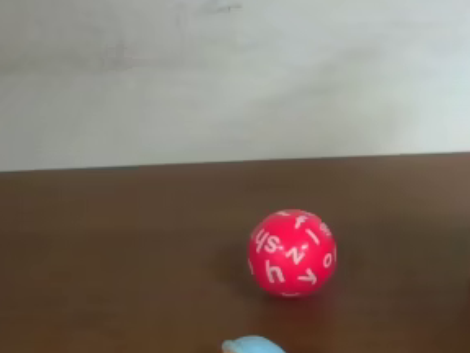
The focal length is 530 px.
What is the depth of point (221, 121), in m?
0.62
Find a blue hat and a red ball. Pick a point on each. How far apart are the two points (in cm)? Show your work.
Blue hat: pixel (260, 352), depth ≈ 28.8 cm
Red ball: pixel (292, 247), depth ≈ 37.0 cm
Offset across the image ≈ 6.0 cm
Depth offset = 37.0 − 28.8 = 8.2 cm
Straight-line distance = √(offset across the image² + depth offset²) = √(6.0² + 8.2²) = 10.2 cm
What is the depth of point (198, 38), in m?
0.57
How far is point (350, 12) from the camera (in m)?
0.56
